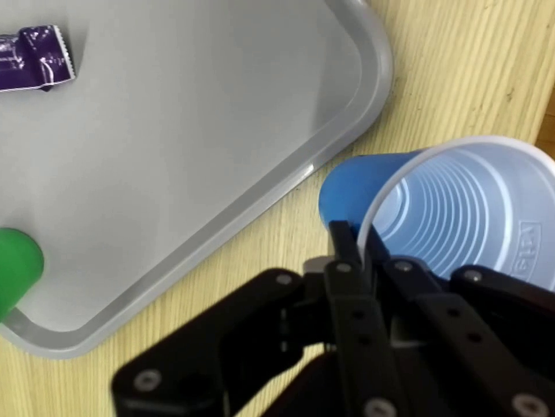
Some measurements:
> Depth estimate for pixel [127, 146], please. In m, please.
0.335
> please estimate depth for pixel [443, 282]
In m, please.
0.130
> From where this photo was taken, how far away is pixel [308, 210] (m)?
0.346
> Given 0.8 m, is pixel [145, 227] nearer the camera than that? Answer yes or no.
Yes
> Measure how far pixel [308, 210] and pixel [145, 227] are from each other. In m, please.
0.138
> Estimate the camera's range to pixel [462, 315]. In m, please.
0.099
